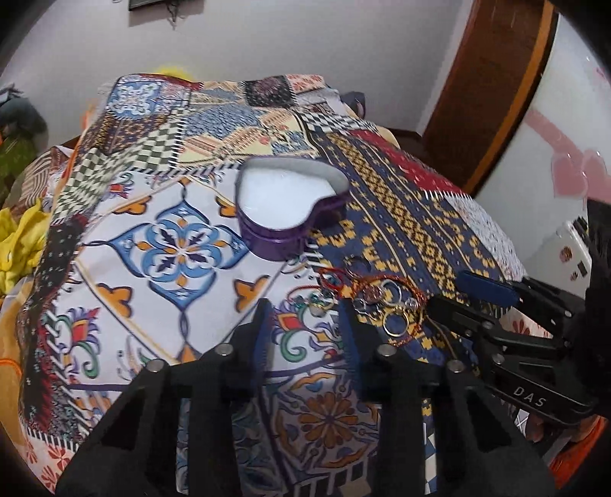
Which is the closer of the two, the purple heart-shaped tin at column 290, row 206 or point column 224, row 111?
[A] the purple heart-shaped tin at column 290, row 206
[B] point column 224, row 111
[A]
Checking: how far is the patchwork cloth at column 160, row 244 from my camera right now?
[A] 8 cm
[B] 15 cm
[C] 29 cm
[B]
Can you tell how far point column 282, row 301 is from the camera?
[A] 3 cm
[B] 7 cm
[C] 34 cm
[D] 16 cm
[D]
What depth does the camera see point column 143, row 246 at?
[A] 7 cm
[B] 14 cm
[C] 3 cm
[B]
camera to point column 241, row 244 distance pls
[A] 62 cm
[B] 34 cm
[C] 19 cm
[C]
